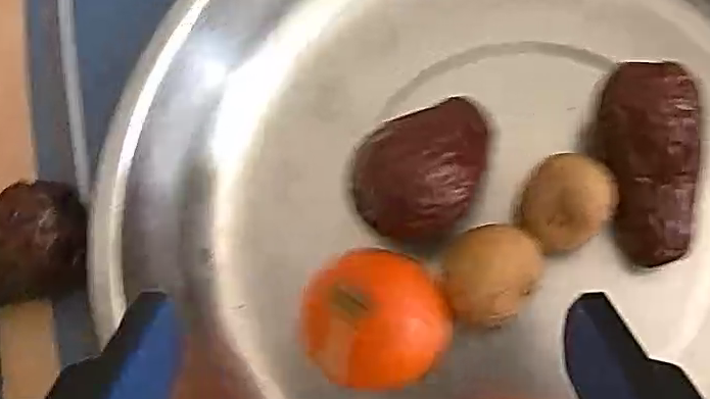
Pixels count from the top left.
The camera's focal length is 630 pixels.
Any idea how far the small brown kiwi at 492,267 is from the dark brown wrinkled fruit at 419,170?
Approximately 3.0 cm.
